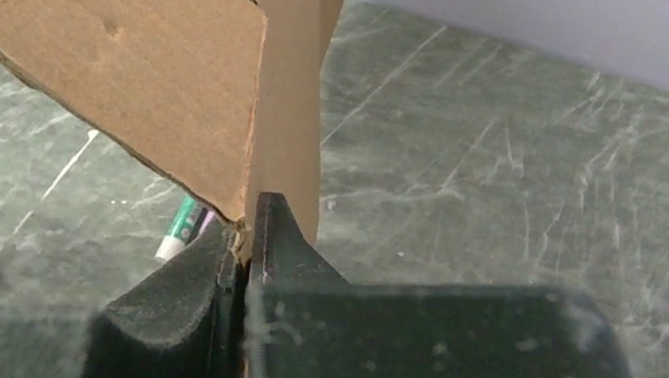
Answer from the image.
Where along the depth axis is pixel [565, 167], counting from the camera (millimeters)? 563 mm.
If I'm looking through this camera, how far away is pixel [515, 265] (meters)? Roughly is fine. 0.52 m.
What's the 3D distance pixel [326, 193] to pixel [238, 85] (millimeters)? 449 mm.
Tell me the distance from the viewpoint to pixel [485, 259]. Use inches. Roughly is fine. 21 in.
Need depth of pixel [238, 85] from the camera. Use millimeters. 109 mm.
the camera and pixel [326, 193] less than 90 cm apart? Yes.
